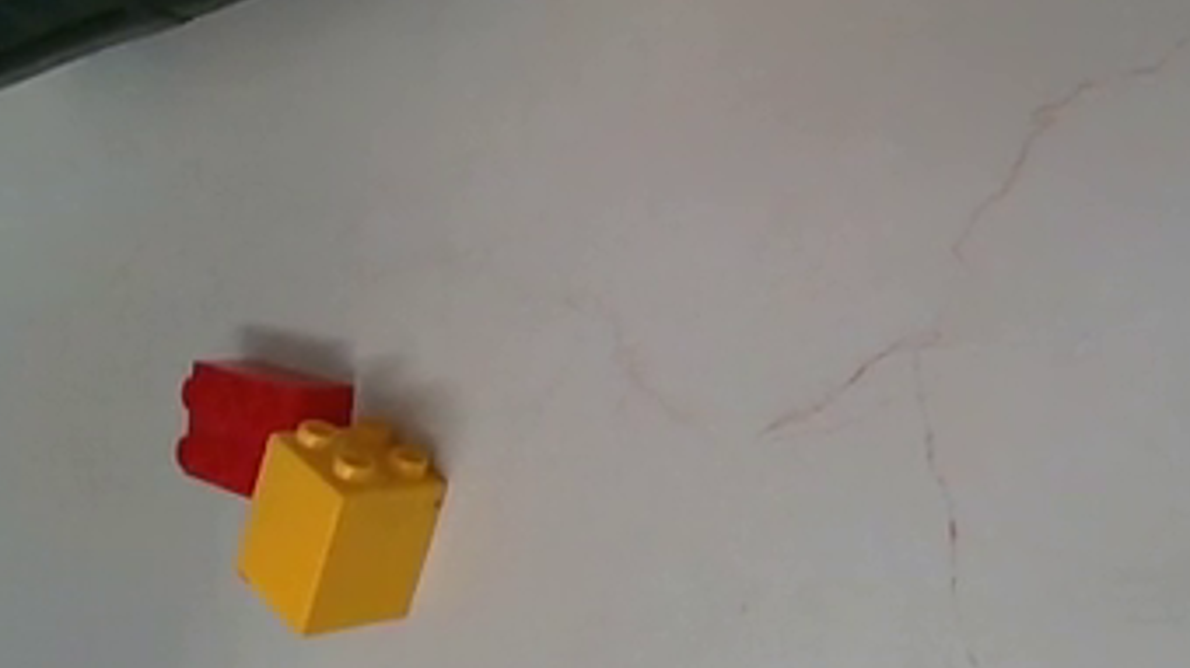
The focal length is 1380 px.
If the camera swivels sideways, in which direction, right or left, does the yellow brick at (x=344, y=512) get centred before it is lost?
Left.

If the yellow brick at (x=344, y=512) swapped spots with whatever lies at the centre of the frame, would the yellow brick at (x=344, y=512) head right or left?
Right.

